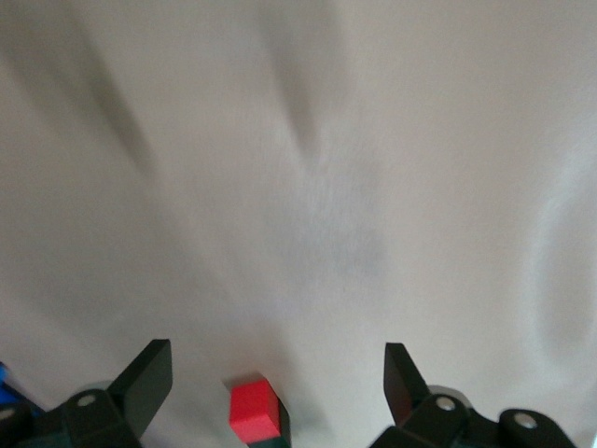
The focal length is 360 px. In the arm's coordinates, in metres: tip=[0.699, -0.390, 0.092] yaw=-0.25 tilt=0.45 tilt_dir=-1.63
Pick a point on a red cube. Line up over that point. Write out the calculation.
Red cube: pixel (254, 419)
Where the gripper would land: (272, 255)
Error right in the picture ≈ -0.024 m
Error up in the picture ≈ -0.134 m
Picture right, in the arm's axes = (cos(yaw), sin(yaw)) = (cos(-0.25), sin(-0.25)) = (0.969, -0.247)
Picture up, in the arm's axes = (-sin(yaw), cos(yaw)) = (0.247, 0.969)
Move = error right × picture right + error up × picture up = -0.024 × (0.969, -0.247) + (-0.134) × (0.247, 0.969) = (-0.056, -0.124) m
Target = tip + move = (0.699, -0.390) + (-0.056, -0.124) = (0.643, -0.514) m
Length of the move = √((-0.056)² + (-0.124)²) = 0.136 m
Lined up before moving (within 0.02 m)? 0.136 ≥ 0.02, so no
